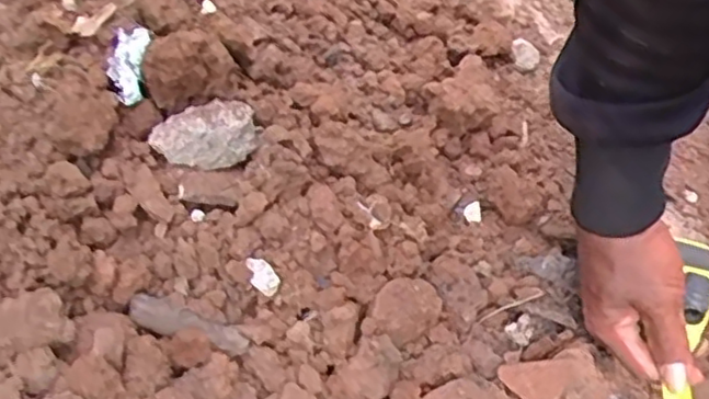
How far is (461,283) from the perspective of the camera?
0.493 metres

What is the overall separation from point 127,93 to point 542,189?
327 millimetres

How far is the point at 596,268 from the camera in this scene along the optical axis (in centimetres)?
47.8

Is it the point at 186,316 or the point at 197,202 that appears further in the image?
the point at 197,202

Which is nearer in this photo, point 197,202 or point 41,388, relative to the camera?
point 41,388

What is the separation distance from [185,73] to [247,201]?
0.085 meters

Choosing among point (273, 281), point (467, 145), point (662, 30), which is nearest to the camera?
point (662, 30)

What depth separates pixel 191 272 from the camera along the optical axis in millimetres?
416

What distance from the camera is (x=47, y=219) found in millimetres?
383

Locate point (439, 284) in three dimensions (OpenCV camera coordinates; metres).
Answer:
(0.058, 0.058, 0.493)

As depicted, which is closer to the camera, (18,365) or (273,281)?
(18,365)

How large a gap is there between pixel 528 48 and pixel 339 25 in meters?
0.234

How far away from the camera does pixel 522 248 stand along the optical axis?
1.821ft

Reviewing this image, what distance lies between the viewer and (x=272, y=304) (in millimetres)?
436

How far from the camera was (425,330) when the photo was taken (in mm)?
469

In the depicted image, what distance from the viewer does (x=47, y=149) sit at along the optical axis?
425mm

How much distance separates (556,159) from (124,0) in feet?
1.245

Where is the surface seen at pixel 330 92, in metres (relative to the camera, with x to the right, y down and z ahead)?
(-0.018, -0.081, 0.547)

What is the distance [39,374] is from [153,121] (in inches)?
7.38

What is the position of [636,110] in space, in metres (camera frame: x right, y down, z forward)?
(0.161, -0.051, 0.415)

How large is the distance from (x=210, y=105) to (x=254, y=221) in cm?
7.8

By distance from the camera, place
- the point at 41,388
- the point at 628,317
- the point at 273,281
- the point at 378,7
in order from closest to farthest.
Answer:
the point at 41,388 < the point at 273,281 < the point at 628,317 < the point at 378,7

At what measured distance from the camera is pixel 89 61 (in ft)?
1.576
